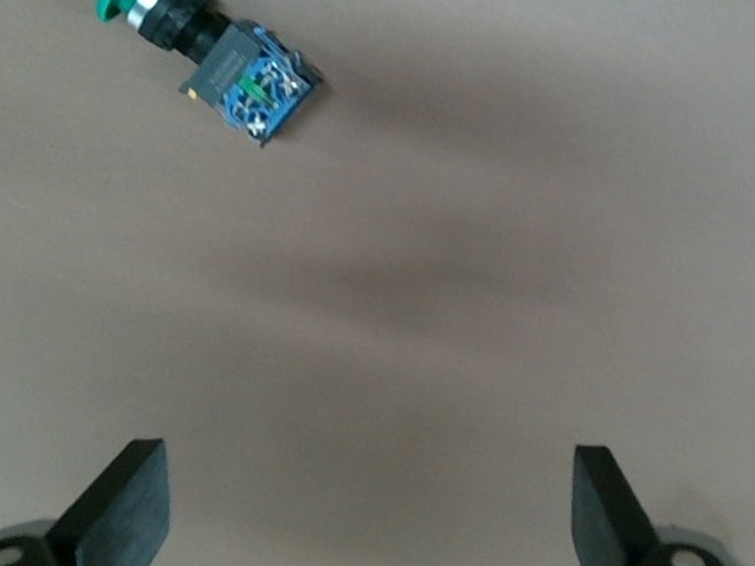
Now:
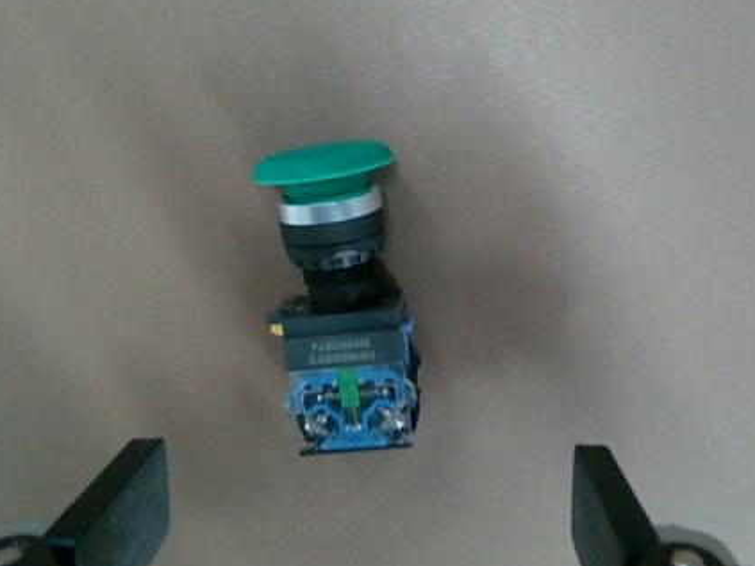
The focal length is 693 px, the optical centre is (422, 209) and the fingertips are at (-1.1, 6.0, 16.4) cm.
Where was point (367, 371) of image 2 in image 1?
[250, 69]
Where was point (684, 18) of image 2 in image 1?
out of view
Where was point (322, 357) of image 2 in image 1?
[221, 83]
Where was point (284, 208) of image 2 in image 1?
[129, 19]
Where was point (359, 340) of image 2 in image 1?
[230, 55]
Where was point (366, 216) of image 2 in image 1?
out of view
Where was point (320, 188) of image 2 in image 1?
out of view
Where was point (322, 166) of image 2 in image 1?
out of view
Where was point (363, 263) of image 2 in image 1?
[196, 13]
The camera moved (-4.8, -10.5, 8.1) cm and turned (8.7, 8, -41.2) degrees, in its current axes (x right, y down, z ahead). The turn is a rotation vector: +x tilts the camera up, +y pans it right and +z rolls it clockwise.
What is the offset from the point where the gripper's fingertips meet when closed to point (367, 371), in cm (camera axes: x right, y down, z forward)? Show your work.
Same point in image 1: (250, 69)
Lens distortion: small
Without the rotation = (250, 69) rotated by (-8.7, -8, 41.2) degrees = (260, 53)
Disparity in y = 53 - 371 = -318 px
Pixels from centre = 53 - 209 = -156 px
Depth = (focal length * move down - pixels from centre * move ahead) / disparity = (693 * (-10.5) - (-156) * 8.1) / (-318) = (-7276.5 - (-1263.6)) / (-318) = -6012.9 / (-318) = 18.9 cm
Right of the camera = (x - centre x) * depth / focal length = (367 - 422) * 18.9 / 693 = -1.5 cm
Down from the camera = (y - centre y) * depth / focal length = (371 - 209) * 18.9 / 693 = 4.4 cm
From the fingertips = (right, down, depth) - fingertips = (-1.5, 4.4, 18.9) - (-1.1, 6.0, 16.4) = (-0.4, -1.6, 2.5) cm
If I closed now, would that point be between the fingertips? no
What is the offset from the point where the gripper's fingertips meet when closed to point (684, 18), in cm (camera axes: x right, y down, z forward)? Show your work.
Same point in image 1: out of view, so can't triangulate
Depth by eye: about 19.7 cm
Right of the camera = (x - centre x) * depth / focal length = (684 - 422) * 19.7 / 693 = 7.4 cm
Down from the camera = (y - centre y) * depth / focal length = (18 - 209) * 19.7 / 693 = -5.4 cm
From the fingertips = (right, down, depth) - fingertips = (7.4, -5.4, 19.7) - (-1.1, 6.0, 16.4) = (8.5, -11.4, 3.3) cm
If I closed now, would that point be between the fingertips? no
